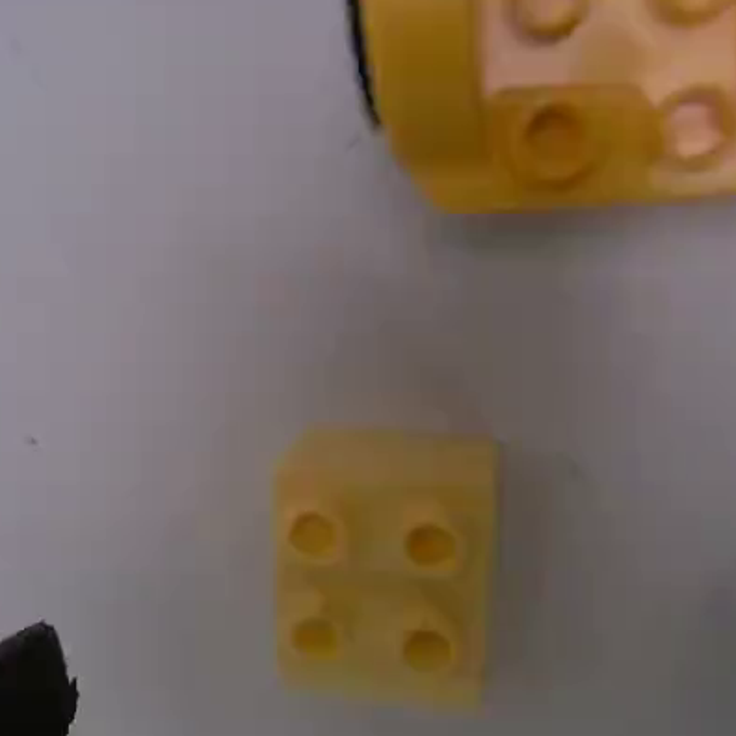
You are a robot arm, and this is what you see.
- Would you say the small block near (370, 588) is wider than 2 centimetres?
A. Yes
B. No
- A
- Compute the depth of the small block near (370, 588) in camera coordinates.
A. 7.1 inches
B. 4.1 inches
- B
